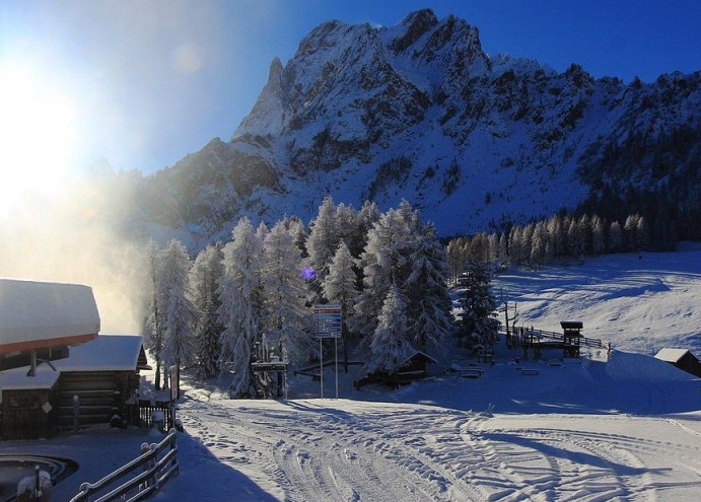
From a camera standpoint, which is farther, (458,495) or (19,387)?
(19,387)

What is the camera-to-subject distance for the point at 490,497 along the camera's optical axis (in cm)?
1032

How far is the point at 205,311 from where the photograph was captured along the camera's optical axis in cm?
4639

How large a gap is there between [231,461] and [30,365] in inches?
237

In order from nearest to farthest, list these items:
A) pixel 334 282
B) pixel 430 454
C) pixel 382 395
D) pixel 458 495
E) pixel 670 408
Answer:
pixel 458 495, pixel 430 454, pixel 670 408, pixel 382 395, pixel 334 282

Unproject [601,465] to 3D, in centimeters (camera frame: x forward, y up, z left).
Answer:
(1202, -537, -624)

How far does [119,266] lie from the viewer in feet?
202

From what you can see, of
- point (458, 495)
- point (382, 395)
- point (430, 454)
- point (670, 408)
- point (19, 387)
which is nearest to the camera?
point (458, 495)

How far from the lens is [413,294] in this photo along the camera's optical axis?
39403 mm

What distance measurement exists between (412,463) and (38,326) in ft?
29.6

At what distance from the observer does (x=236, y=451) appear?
588 inches

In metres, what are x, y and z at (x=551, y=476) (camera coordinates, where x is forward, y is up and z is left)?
(11.45, -5.32, -4.74)

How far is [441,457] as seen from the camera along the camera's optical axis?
528 inches

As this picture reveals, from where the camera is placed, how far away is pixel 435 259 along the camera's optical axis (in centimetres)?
3995

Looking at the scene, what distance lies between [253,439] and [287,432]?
4.15 ft

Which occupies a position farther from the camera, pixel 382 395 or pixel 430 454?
pixel 382 395

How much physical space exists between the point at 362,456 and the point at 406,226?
2706cm

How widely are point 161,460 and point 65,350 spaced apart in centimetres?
329

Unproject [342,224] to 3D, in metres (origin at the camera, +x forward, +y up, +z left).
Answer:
(49.37, 2.44, 0.65)

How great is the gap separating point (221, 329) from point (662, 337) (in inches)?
1482

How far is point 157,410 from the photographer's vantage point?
19.2 meters

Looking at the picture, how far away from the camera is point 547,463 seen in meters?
12.4

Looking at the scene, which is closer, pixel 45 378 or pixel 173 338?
pixel 45 378
